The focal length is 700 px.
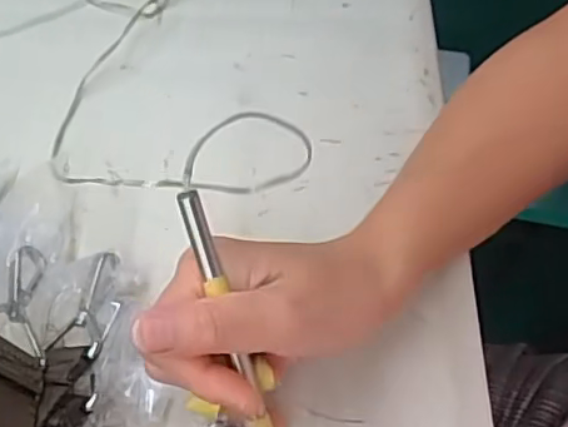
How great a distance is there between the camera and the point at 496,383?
537 millimetres

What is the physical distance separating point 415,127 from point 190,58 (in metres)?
0.155

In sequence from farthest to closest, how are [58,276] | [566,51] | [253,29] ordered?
[253,29], [566,51], [58,276]

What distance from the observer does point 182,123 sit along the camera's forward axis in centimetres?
44.0

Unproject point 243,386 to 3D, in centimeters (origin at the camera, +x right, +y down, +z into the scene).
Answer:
(-1.7, 6.7, 27.6)

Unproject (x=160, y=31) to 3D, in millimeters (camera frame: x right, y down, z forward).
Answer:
(-88, -129, 486)

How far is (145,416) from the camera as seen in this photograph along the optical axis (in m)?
0.322

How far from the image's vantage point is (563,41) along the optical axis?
406 millimetres

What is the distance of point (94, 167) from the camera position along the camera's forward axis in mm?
415

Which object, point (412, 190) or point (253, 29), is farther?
point (253, 29)

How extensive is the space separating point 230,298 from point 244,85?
224 millimetres

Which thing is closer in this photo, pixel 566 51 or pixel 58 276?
pixel 58 276

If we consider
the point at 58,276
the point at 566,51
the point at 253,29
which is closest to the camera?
the point at 58,276

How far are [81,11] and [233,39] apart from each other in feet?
0.379

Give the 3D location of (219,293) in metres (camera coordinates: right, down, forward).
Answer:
(-0.026, 0.032, 0.278)

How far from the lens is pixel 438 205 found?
35.8 cm

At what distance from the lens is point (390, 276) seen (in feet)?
1.062

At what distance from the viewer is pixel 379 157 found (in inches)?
17.20

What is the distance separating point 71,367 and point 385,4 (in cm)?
34.8

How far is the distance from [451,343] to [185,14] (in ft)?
0.953

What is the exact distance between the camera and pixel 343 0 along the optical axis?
1.711 feet

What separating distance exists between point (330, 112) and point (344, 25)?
0.087 metres
